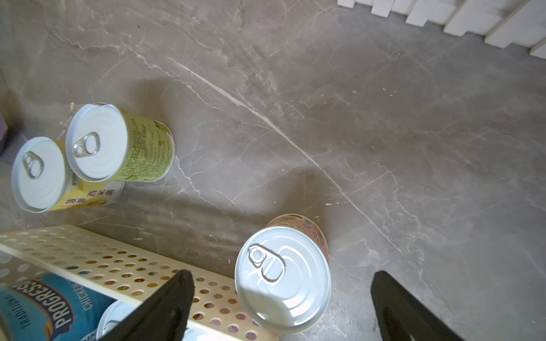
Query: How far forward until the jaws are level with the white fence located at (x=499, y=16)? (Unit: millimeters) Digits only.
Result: 140
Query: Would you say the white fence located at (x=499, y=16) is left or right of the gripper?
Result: right
